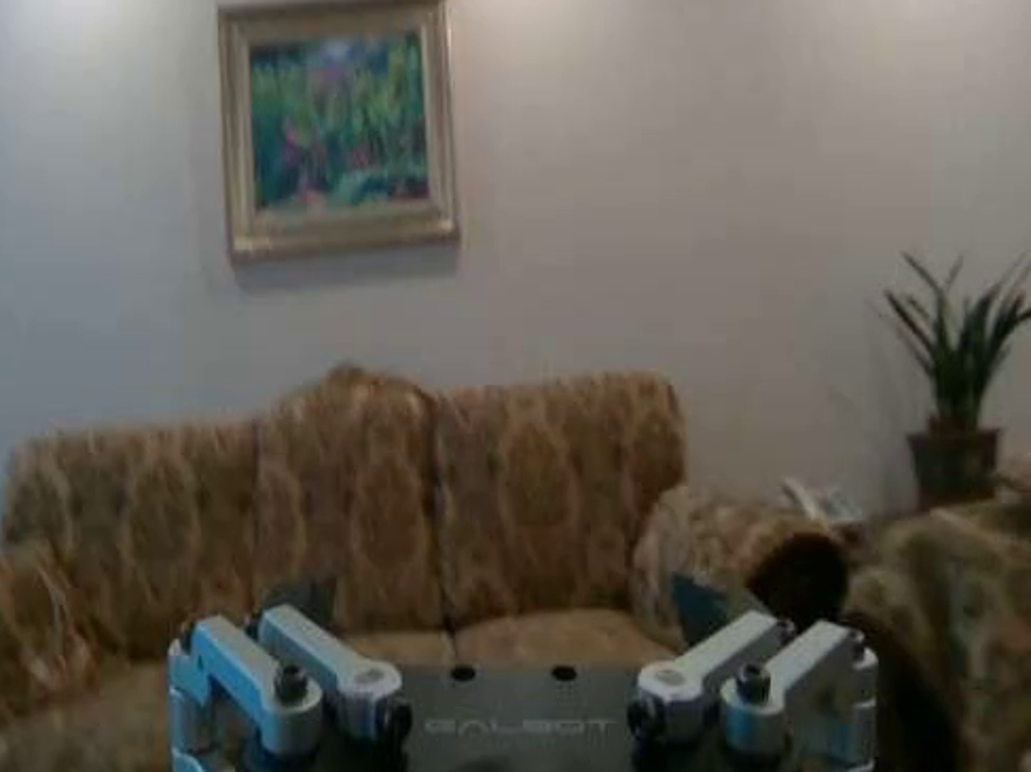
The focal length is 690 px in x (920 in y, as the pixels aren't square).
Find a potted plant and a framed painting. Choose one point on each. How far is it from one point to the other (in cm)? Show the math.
Potted plant: at (968, 362), depth ≈ 211.2 cm
Framed painting: at (339, 123), depth ≈ 235.2 cm
Offset in the image plane ≈ 207.2 cm
Depth offset = 235.2 − 211.2 = 24.0 cm
Distance = √(offset in the image plane² + depth offset²) = √(207.2² + 24.0²) = 208.6 cm
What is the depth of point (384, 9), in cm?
235.7
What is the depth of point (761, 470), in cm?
234.4
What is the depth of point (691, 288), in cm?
236.4
